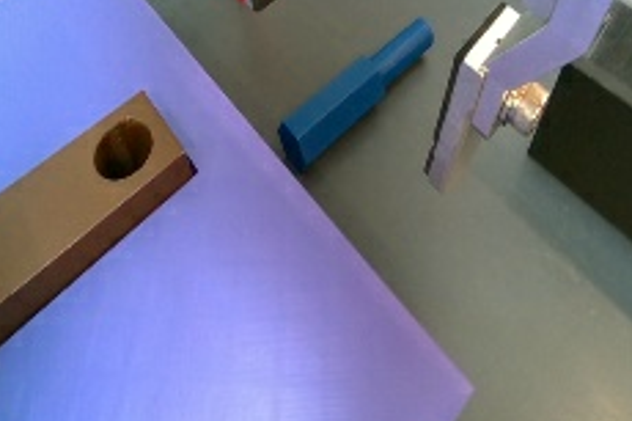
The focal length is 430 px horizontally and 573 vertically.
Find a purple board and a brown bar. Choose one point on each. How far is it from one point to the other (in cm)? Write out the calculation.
Purple board: pixel (234, 342), depth ≈ 12.1 cm
Brown bar: pixel (34, 238), depth ≈ 12.6 cm
Difference in the image plane ≈ 6.4 cm
Depth difference = 12.6 − 12.1 = 0.5 cm
Distance = √(difference in the image plane² + depth difference²) = √(6.4² + 0.5²) = 6.4 cm
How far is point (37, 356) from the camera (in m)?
0.120
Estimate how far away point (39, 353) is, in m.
0.120
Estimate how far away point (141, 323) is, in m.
0.124
